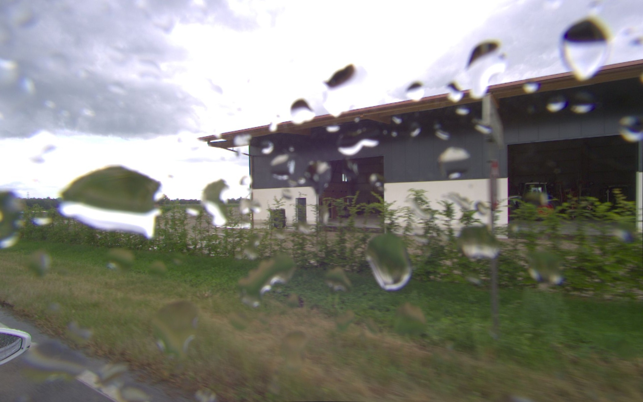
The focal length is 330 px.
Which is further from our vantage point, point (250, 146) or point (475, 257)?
point (250, 146)

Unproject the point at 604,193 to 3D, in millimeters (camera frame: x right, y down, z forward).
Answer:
(29573, -1335, 34358)

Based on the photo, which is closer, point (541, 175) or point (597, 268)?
point (597, 268)

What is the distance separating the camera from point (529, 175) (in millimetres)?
38010

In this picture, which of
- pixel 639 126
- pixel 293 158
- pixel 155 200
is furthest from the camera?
pixel 293 158

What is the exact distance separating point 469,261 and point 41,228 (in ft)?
68.1

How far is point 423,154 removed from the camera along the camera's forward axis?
2284 centimetres

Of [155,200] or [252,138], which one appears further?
[252,138]

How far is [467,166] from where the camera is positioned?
2141cm

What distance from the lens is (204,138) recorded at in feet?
89.1

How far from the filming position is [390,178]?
24117mm

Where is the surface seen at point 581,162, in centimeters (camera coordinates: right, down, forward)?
(2806, -467, 3560)

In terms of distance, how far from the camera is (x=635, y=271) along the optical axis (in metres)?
5.22

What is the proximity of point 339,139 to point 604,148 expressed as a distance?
29493 millimetres

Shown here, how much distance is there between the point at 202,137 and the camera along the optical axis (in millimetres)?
27230

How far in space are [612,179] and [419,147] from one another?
26098 mm

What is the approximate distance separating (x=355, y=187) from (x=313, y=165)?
75.4 ft

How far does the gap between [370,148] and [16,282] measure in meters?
21.7

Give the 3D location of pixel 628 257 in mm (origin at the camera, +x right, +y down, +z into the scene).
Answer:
(4766, 749, 5119)

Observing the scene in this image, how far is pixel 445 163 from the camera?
2207 centimetres

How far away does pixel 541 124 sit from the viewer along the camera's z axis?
19.3 metres

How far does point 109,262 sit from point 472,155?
20.3 m

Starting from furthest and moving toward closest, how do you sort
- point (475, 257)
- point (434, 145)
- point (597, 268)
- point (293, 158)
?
point (293, 158) → point (434, 145) → point (475, 257) → point (597, 268)
